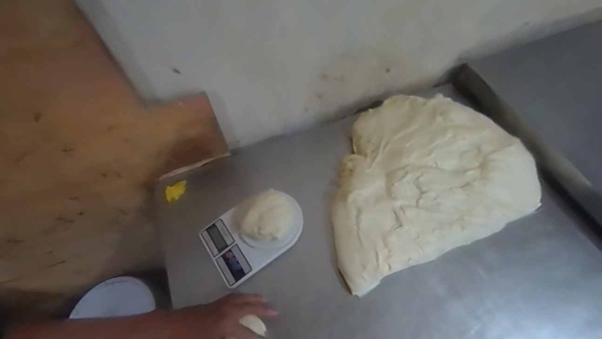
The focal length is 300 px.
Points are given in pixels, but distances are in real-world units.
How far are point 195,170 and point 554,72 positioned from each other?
1.033 metres

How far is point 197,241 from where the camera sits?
1.055 meters

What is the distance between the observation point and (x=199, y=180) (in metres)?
0.836

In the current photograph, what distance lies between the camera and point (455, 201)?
0.633m

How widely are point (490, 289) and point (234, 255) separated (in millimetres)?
530

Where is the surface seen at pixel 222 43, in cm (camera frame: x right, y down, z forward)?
(-15.4, -24.7, 58.7)

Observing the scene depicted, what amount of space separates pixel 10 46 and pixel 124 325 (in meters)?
0.421

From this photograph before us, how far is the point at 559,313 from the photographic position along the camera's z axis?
57.5 centimetres

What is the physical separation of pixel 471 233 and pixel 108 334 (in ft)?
2.216

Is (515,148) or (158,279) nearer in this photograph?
(515,148)

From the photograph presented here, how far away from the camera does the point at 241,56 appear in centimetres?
64.3

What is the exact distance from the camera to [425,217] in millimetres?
620

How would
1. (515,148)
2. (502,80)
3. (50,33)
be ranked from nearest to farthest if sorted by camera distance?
(50,33) < (515,148) < (502,80)

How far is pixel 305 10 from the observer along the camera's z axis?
64.4cm

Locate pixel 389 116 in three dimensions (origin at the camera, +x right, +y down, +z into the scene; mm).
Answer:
(228, -138, 774)

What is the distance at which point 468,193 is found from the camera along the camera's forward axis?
645 mm

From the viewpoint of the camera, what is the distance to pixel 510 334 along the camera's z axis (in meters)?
0.564

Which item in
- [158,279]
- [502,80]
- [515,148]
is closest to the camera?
[515,148]

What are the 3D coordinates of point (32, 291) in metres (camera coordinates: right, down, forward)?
(-0.880, 0.399, 0.983)

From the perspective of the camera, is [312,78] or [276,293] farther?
[312,78]

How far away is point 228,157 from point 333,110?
0.321 metres

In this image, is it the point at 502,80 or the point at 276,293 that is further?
the point at 502,80

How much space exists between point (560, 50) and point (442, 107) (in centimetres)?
47.0
